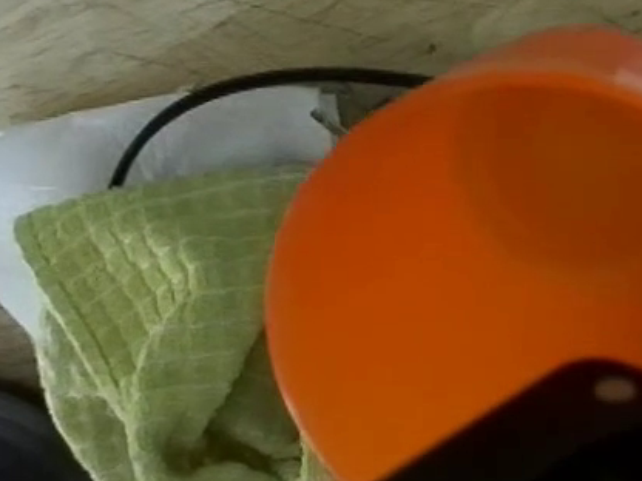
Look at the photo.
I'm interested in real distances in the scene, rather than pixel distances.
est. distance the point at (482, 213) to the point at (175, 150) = 0.227 meters
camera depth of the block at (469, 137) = block not found
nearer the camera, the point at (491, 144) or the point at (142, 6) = the point at (491, 144)
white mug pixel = not found
